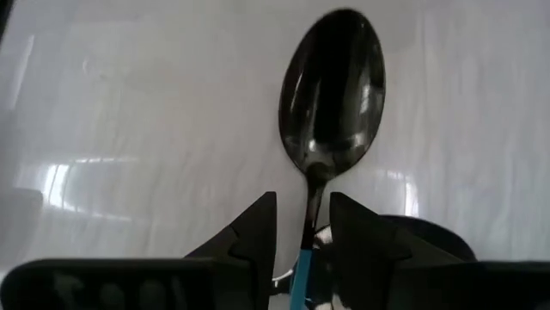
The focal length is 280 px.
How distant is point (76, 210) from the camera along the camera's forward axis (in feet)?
0.434

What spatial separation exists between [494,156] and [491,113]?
19 millimetres

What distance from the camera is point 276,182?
0.122 metres

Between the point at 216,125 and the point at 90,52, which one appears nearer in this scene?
the point at 216,125

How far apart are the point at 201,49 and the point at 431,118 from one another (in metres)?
0.115

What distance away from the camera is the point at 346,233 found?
8.5 cm

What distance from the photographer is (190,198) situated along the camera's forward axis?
0.413 ft

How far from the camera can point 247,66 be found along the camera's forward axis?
0.452ft

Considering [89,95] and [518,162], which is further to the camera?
[89,95]

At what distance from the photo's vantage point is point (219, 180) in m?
0.126

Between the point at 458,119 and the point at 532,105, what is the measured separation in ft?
0.098

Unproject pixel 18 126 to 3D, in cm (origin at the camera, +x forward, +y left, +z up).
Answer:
(14.8, 13.8, 1.6)

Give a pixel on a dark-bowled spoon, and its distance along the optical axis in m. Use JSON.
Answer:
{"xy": [331, 86], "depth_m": 0.117}

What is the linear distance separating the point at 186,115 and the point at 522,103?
0.149m

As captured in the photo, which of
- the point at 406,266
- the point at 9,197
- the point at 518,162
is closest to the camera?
the point at 406,266

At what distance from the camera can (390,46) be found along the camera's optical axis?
0.427 ft

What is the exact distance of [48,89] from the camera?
151 millimetres

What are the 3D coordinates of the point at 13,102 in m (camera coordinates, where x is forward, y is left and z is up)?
(0.153, 0.145, 0.030)
